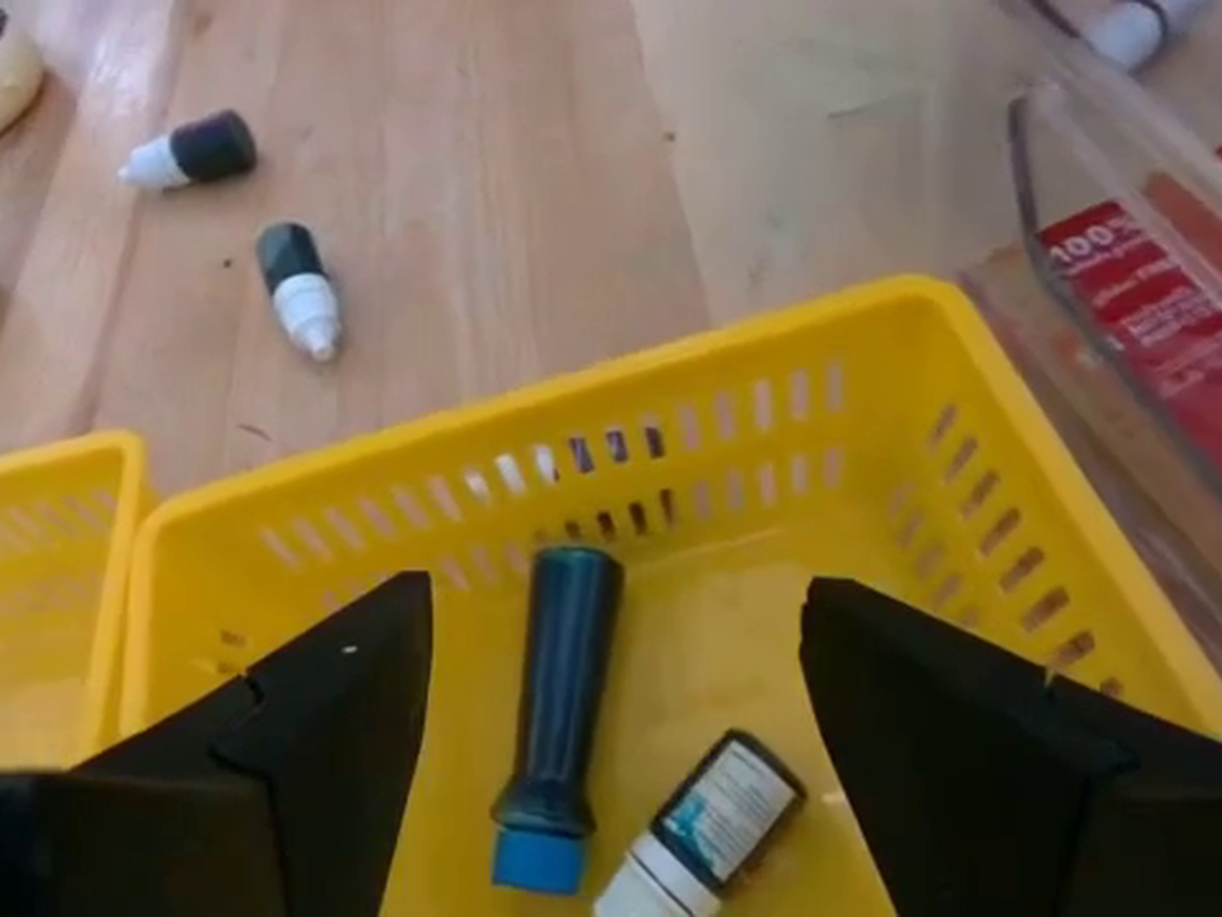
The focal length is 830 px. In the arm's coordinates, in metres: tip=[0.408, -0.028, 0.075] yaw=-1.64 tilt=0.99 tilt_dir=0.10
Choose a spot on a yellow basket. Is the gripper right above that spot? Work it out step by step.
Yellow basket: pixel (785, 408)
Spot straight below the gripper: (670, 749)
Offset right in the image ≈ 0.031 m
Offset up in the image ≈ 0.050 m
Image right, in the arm's axes = (cos(yaw), sin(yaw)) = (cos(-1.64), sin(-1.64)) = (-0.069, -0.998)
Image up, in the arm's axes = (-sin(yaw), cos(yaw)) = (0.998, -0.069)
Move = offset right × image right + offset up × image up = 0.031 × (-0.069, -0.998) + 0.050 × (0.998, -0.069) = (0.048, -0.034) m
Target = tip + move = (0.408, -0.028) + (0.048, -0.034) = (0.456, -0.062) m
Length of the move = √(0.048² + (-0.034)²) = 0.059 m
Lined up (within 0.02 m)? 0.059 ≥ 0.02, so no
